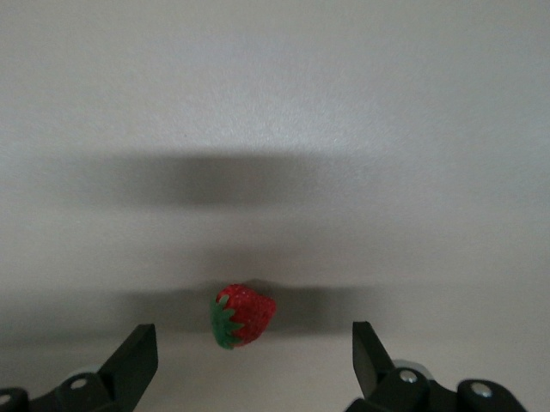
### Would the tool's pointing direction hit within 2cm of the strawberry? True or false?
True

